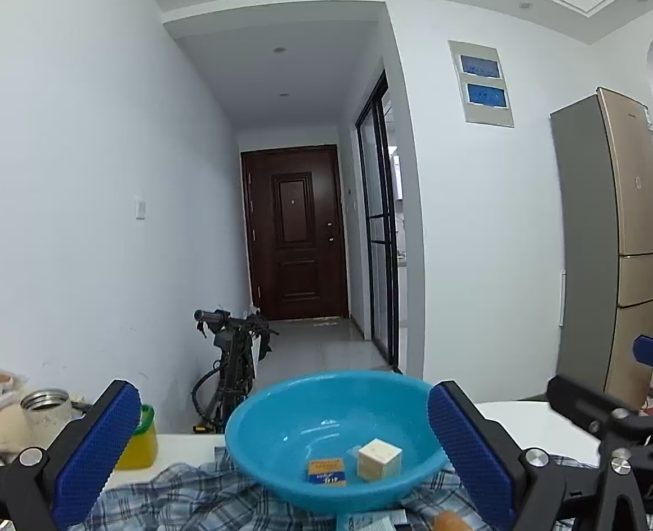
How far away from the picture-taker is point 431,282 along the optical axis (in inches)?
65.28

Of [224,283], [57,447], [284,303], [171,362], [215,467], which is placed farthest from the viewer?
[284,303]

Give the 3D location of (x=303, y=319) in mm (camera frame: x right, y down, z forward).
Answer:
(-293, 687, 4365)

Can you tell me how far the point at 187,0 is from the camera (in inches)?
53.60

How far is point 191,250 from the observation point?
1970 millimetres

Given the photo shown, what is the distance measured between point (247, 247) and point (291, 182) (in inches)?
38.33

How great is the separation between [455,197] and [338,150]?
111.15 inches

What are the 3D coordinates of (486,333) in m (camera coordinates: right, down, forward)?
(0.871, 0.353, 1.705)

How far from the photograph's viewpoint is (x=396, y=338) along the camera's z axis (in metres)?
2.712

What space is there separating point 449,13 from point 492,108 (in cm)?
63.0

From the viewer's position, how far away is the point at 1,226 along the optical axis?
1.627ft

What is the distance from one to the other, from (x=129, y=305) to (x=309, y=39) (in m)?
2.000

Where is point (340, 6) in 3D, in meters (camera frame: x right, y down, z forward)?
(0.130, -1.457, 1.549)

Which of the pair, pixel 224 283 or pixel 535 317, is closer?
pixel 535 317

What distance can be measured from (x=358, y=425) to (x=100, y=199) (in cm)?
103.1

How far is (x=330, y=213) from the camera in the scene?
4.259 m

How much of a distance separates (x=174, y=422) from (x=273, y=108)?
123.39 inches

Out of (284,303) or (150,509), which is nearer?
(150,509)

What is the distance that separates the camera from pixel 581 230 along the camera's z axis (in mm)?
1522

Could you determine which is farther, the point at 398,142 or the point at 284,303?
the point at 284,303

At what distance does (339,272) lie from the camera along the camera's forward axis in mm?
4335

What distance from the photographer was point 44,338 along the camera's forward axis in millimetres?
628

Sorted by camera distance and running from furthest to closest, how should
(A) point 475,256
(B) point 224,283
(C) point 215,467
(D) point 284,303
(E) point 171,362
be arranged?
(D) point 284,303 > (B) point 224,283 > (A) point 475,256 > (E) point 171,362 > (C) point 215,467
